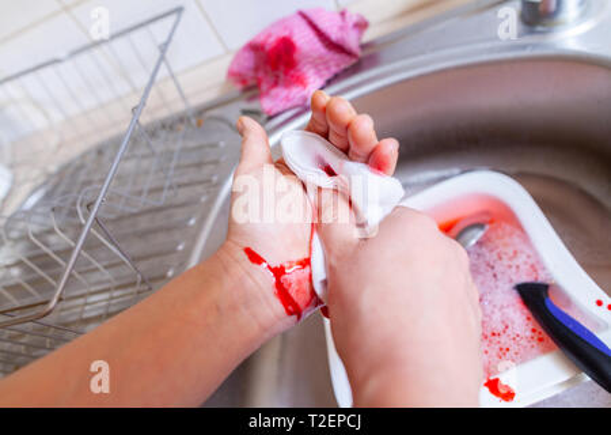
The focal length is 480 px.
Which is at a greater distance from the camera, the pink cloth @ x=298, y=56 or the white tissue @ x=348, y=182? pink cloth
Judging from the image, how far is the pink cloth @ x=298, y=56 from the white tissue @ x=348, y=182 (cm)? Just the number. 21.3
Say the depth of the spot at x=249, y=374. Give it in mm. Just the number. 468
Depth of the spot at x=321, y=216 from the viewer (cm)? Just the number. 41.4
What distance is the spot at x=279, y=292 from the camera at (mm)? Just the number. 390
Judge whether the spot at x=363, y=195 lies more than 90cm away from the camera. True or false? False.
